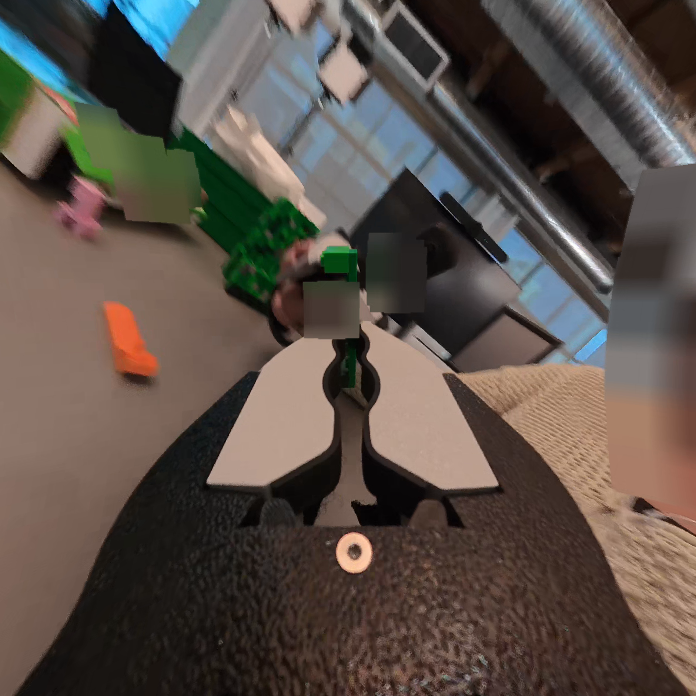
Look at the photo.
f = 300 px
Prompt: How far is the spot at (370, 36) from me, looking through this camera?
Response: approximately 2891 millimetres

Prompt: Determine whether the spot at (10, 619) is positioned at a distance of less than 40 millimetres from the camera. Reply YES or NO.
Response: NO

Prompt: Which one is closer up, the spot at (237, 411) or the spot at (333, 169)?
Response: the spot at (237, 411)

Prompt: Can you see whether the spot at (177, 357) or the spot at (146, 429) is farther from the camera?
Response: the spot at (177, 357)

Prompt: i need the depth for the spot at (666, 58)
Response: approximately 2079 millimetres

